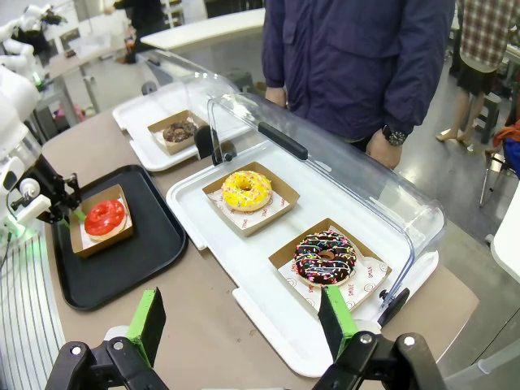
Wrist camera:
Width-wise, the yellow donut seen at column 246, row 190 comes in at 9 cm.
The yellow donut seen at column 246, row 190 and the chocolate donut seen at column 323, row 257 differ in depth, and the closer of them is the chocolate donut.
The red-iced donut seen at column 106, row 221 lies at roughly 50 cm from the camera.
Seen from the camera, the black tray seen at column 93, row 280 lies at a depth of 45 cm.
